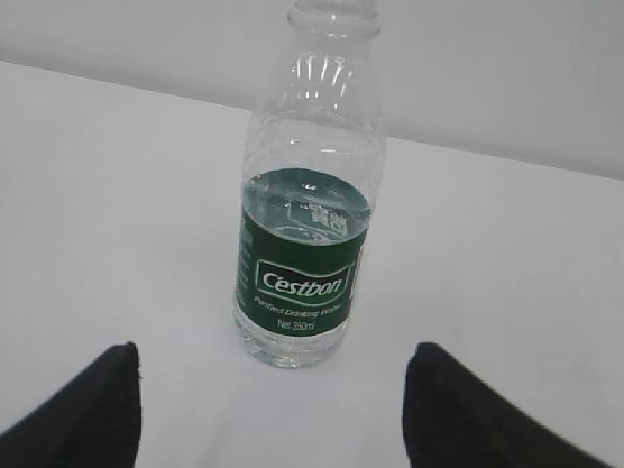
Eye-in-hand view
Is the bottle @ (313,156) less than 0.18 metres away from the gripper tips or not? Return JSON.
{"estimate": true}

